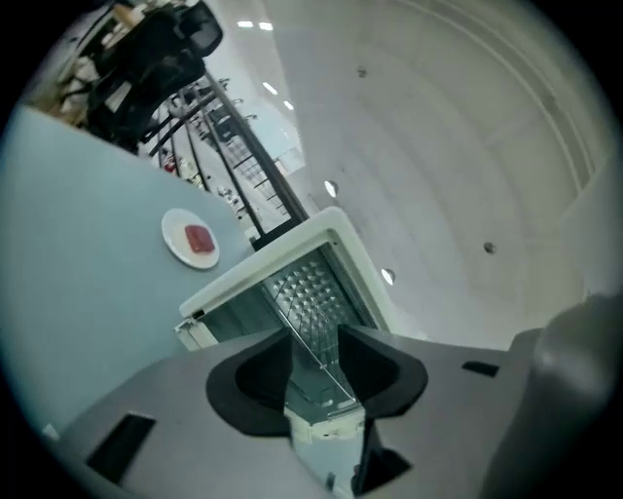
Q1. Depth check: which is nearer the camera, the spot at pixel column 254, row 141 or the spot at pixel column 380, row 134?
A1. spot at pixel column 254, row 141

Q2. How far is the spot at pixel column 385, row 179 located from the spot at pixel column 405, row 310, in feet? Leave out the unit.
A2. 11.6

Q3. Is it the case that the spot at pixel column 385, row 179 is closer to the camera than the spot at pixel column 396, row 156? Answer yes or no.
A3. no

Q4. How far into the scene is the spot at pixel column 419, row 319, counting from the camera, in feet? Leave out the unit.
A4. 9.9

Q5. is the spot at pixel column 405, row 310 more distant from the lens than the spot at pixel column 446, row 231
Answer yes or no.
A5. yes

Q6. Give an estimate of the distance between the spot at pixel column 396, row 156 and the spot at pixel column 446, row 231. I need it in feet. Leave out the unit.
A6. 6.0

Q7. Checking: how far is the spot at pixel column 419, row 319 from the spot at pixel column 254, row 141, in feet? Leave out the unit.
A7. 14.4

